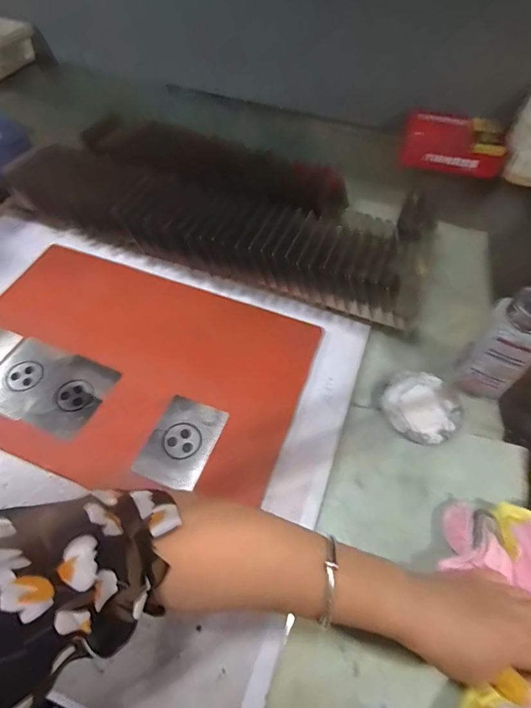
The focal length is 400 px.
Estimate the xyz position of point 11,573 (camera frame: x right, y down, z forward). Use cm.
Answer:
(-11.7, 10.1, 18.4)

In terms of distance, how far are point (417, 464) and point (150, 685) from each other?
292 mm

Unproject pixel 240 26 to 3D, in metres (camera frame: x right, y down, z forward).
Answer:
(-0.051, -0.664, 0.808)

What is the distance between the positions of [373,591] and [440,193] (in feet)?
2.357

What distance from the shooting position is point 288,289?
47.6cm

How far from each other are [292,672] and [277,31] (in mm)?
1095

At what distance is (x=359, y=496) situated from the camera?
0.377m

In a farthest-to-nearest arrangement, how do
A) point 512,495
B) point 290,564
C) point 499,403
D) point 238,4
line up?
point 238,4
point 499,403
point 512,495
point 290,564

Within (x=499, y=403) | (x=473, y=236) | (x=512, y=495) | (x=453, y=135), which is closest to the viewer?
(x=512, y=495)

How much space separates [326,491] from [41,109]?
0.896 meters

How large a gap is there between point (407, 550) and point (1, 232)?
0.660 metres

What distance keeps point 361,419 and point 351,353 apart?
86 millimetres

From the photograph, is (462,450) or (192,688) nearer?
(192,688)

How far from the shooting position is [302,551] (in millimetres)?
269

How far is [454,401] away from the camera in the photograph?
436 mm

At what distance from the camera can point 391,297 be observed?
0.441m

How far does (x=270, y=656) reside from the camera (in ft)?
1.000

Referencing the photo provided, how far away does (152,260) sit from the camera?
54.6 centimetres

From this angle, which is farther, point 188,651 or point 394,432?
point 394,432

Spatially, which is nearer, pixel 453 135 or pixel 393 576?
pixel 393 576

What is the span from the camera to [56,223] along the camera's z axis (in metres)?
0.587

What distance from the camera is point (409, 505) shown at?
37.8cm

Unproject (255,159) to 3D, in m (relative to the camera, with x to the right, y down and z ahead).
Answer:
(-0.013, -0.262, 0.536)
